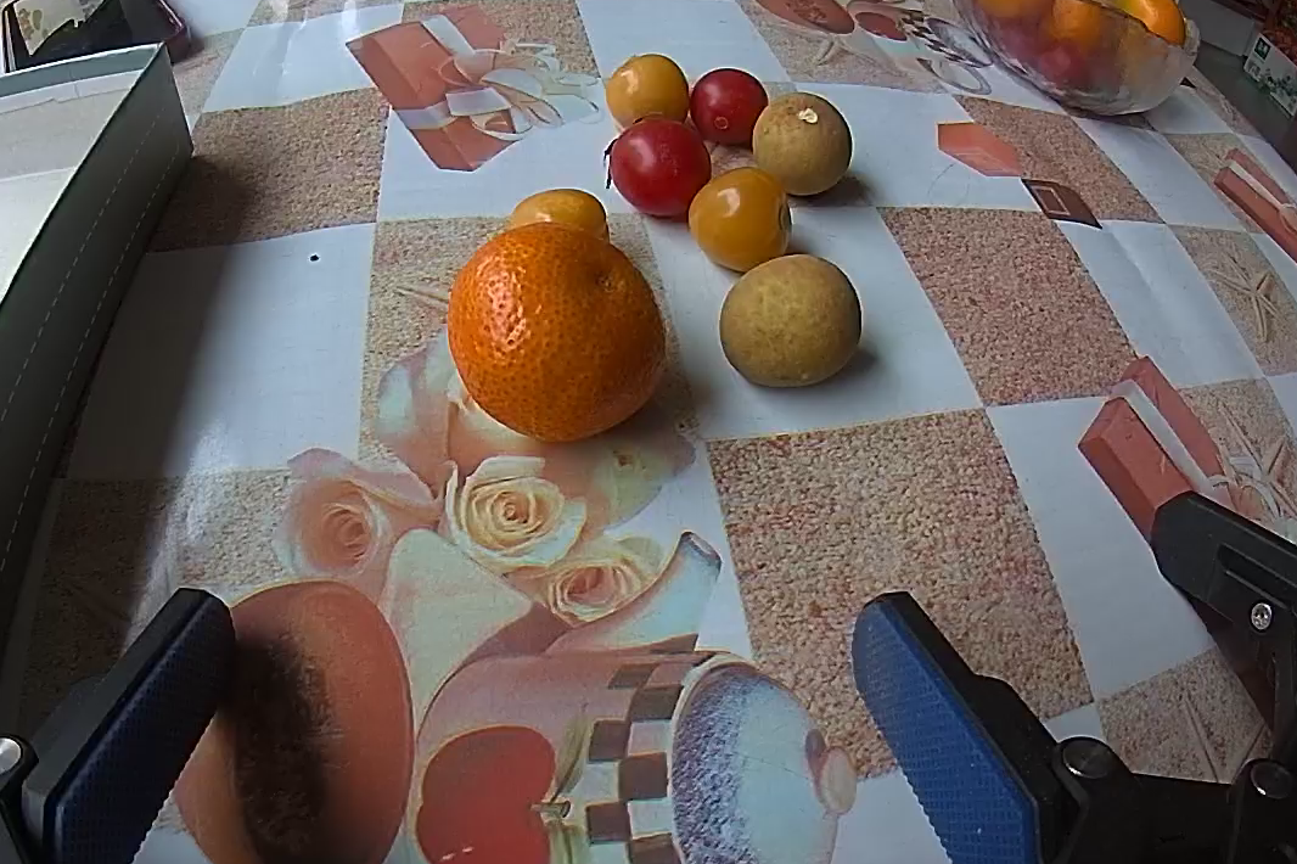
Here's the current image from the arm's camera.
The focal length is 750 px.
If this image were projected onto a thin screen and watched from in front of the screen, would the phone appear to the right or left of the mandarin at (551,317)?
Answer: Left.
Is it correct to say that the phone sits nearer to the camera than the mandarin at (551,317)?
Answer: No.
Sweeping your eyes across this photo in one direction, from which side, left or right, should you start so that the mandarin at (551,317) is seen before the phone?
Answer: Right.
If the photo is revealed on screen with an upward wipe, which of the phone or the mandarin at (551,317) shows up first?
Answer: The mandarin.
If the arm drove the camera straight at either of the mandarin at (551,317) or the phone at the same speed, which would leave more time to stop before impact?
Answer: The phone.
